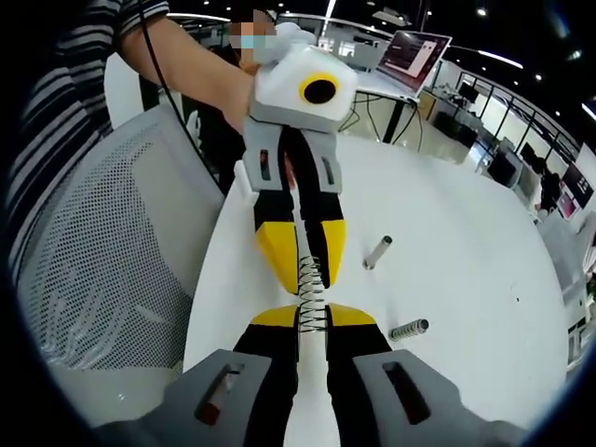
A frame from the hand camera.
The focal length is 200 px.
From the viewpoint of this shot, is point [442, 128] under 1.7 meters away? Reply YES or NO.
NO.
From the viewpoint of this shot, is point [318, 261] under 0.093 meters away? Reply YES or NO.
NO.
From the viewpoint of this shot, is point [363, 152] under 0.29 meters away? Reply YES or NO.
NO.
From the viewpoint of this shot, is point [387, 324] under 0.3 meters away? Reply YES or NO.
YES.
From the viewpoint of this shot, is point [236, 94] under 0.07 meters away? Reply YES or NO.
NO.
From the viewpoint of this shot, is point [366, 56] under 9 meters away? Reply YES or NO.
YES.
